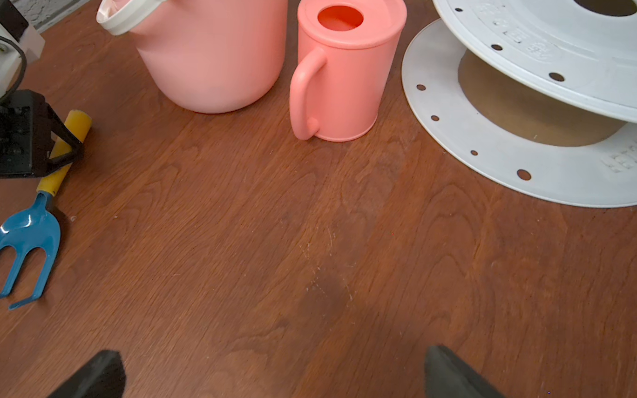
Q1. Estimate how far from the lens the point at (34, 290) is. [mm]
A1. 256 millimetres

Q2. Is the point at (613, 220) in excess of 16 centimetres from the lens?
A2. Yes

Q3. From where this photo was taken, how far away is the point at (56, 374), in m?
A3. 0.230 metres

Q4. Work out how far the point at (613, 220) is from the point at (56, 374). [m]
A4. 0.501 metres

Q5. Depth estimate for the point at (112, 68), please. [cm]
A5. 40.1 centimetres

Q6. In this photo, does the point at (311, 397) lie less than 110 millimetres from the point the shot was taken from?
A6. No

